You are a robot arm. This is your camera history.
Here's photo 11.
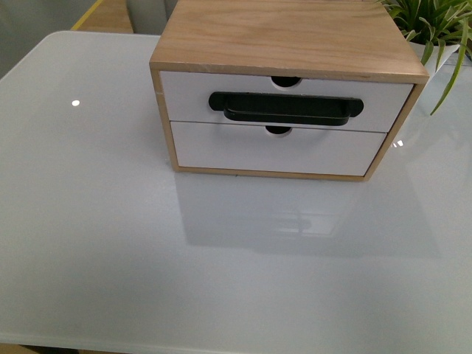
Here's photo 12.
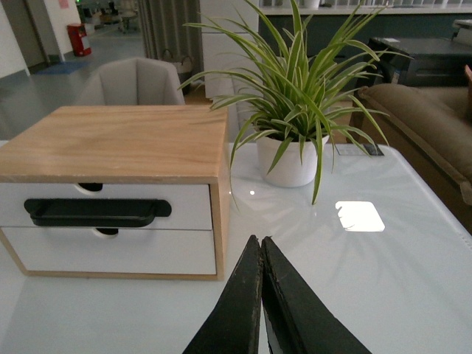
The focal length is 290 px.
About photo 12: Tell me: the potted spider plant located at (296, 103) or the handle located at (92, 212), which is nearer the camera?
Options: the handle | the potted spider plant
the handle
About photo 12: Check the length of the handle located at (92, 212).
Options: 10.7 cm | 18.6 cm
18.6 cm
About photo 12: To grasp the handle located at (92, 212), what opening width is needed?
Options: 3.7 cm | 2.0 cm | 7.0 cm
3.7 cm
